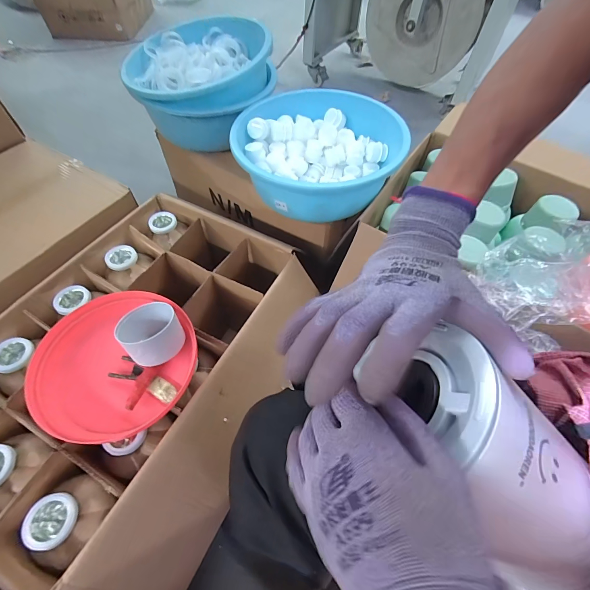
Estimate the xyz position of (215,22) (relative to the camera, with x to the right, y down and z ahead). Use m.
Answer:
(-0.200, -0.686, 0.783)

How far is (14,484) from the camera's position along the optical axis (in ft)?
1.42

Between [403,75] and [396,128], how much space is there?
107.0 centimetres

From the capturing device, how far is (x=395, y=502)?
132 mm

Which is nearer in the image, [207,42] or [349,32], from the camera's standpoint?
[207,42]

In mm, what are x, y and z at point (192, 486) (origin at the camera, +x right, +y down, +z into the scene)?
(-151, 284, 460)

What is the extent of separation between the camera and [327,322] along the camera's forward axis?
190 mm

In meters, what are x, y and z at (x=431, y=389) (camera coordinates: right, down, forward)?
(0.089, 0.061, 0.202)

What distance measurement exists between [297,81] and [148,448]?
174.9 cm

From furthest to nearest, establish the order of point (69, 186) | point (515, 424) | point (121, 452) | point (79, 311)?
1. point (69, 186)
2. point (79, 311)
3. point (121, 452)
4. point (515, 424)

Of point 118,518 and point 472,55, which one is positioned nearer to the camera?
point 118,518

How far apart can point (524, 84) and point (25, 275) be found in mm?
805

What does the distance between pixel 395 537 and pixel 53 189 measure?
907 mm

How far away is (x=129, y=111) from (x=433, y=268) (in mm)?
1580

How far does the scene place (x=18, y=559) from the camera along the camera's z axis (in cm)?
38.4

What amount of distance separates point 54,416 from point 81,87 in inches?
64.23

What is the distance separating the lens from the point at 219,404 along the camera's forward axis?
490mm

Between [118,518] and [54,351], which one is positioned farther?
[54,351]

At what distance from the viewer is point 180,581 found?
440mm

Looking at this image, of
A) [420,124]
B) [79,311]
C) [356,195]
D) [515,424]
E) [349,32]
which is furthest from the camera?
[349,32]

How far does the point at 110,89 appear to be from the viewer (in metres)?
1.39

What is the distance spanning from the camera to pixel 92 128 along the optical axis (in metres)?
1.40

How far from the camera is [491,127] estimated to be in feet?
0.76
